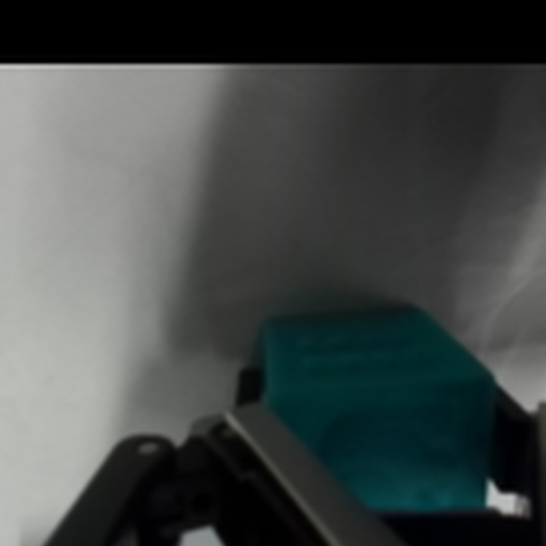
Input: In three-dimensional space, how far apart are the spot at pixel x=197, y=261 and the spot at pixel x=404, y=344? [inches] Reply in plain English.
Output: About 2.7 in, straight-line.
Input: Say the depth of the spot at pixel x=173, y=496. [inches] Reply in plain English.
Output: Roughly 3.9 in.
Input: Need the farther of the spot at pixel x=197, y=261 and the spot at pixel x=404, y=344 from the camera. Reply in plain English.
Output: That's the spot at pixel x=197, y=261.
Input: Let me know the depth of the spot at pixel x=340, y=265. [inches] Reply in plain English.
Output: I'd say 6.2 in.
